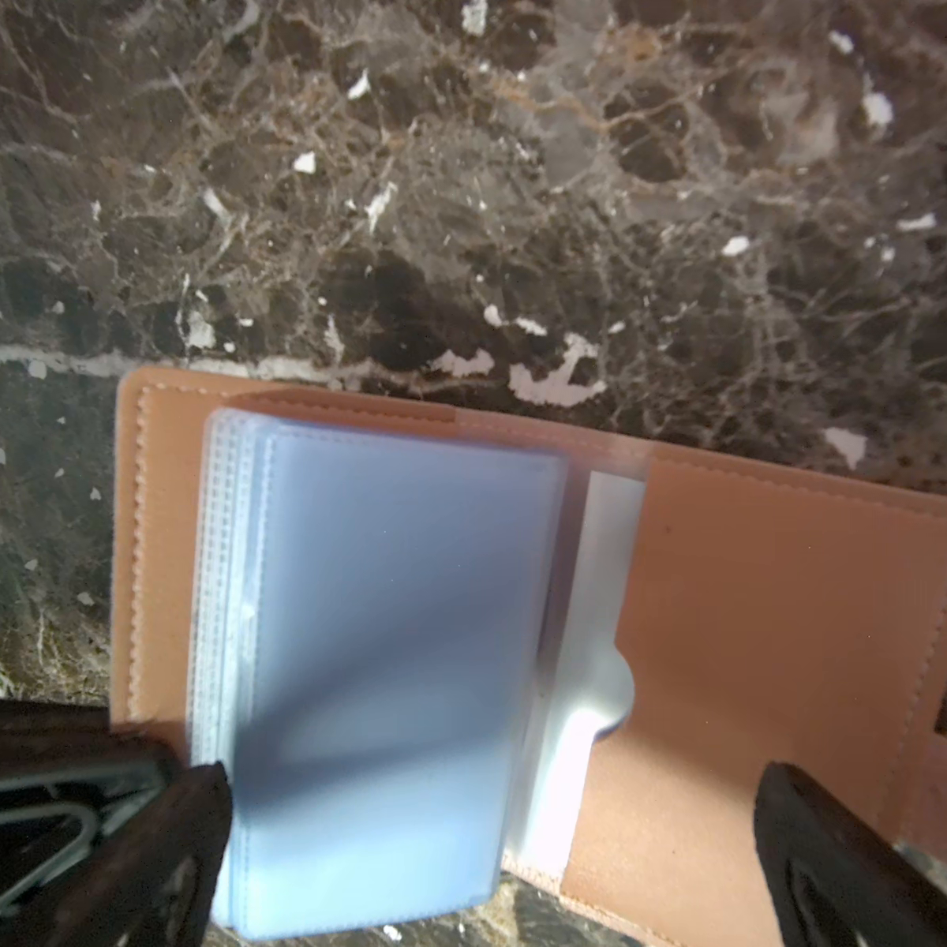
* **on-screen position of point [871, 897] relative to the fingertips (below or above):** below
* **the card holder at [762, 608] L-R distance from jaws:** right 5.3 cm
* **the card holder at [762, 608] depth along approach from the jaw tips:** 2.0 cm
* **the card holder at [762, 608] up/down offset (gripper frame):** up 2.2 cm
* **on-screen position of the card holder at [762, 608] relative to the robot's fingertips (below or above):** above
